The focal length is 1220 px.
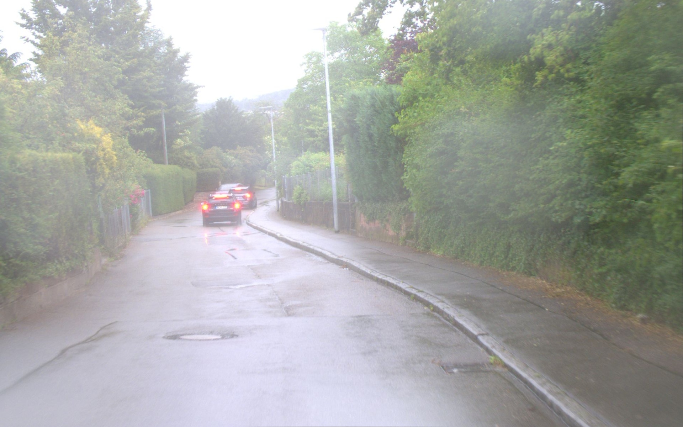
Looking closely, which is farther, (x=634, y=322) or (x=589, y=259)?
(x=589, y=259)

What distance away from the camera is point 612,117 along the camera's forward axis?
11.2 metres

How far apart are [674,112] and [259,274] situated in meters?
13.3

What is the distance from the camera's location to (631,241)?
12.2 meters

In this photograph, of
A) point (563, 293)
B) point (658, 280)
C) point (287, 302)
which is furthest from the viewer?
point (287, 302)

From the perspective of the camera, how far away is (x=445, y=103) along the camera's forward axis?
20994 mm

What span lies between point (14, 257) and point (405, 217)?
14.1m

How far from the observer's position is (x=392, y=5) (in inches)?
602

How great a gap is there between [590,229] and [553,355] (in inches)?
145

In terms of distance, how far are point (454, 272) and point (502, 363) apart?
28.8 ft

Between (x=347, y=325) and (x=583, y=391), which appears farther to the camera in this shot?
(x=347, y=325)

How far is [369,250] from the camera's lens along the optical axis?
26867 mm

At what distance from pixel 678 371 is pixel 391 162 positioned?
18.4m

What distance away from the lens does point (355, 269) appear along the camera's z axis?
75.5 feet

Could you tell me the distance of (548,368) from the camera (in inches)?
378

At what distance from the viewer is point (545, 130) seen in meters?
15.3

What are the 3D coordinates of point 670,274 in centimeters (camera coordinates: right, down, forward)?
(275, 53, 1011)

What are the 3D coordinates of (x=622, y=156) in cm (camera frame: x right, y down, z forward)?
(248, -46, 1067)

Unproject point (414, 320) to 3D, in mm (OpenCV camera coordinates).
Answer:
(863, 1276, 14024)

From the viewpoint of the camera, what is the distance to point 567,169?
523 inches

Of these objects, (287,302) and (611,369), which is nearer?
(611,369)

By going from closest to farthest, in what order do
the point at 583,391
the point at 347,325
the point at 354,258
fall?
the point at 583,391 → the point at 347,325 → the point at 354,258

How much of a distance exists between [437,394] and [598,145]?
3.81m
